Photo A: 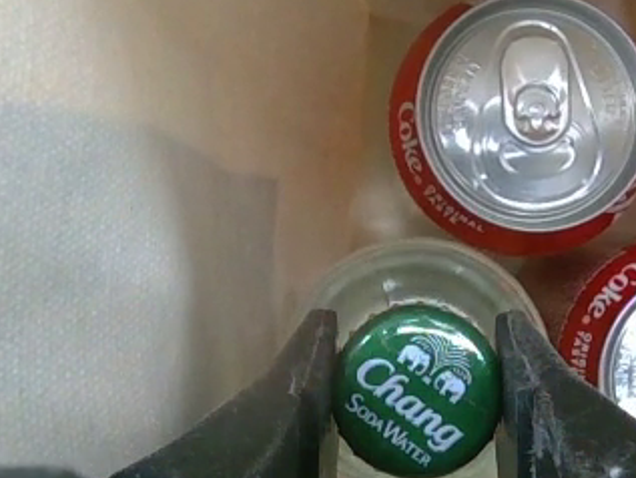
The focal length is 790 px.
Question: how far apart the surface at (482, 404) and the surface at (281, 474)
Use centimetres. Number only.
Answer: 4

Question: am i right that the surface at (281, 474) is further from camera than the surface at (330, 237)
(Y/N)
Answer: N

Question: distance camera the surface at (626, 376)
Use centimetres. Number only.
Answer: 17

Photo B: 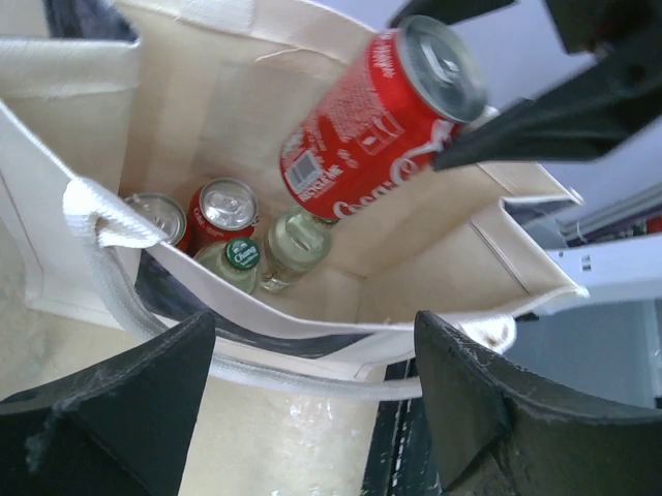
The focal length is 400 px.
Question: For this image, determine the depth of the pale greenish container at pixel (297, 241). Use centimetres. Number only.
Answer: 39

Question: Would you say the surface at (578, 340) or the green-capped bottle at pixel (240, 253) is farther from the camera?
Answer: surface at (578, 340)

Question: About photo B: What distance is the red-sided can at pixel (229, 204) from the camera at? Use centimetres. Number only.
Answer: 38

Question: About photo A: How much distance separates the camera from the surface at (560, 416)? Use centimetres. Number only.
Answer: 9

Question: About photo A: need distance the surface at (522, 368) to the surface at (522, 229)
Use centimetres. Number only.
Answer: 7

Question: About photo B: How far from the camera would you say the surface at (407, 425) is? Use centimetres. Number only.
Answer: 50

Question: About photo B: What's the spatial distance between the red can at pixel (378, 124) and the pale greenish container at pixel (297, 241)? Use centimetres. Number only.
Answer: 22

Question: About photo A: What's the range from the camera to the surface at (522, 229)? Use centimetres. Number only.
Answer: 17

